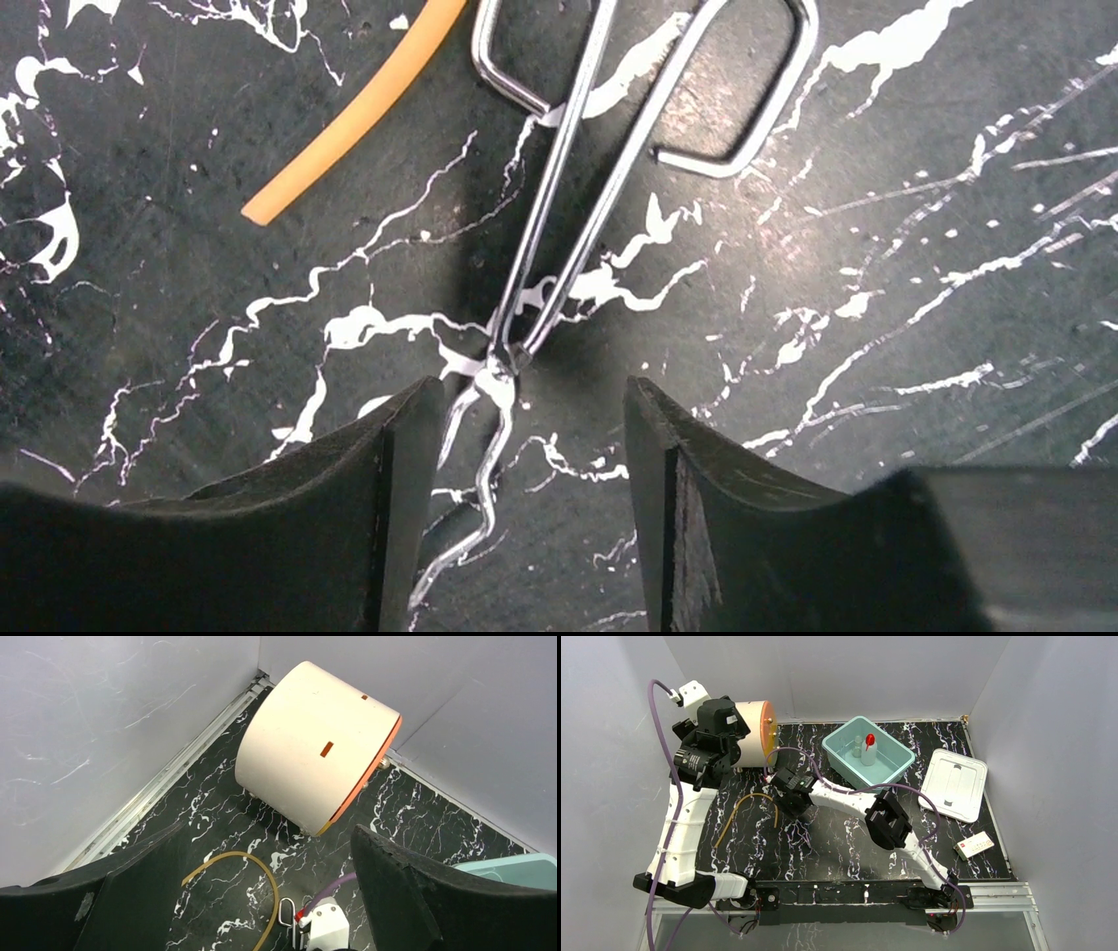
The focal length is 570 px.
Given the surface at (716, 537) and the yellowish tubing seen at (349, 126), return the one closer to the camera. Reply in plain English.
Closer: the surface at (716, 537)
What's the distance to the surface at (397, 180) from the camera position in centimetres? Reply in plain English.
About 15.4 centimeters from the camera.
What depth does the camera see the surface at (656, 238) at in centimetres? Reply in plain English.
Somewhere near 15.8 centimeters.
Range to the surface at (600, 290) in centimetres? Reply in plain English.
Close to 16.5 centimeters.
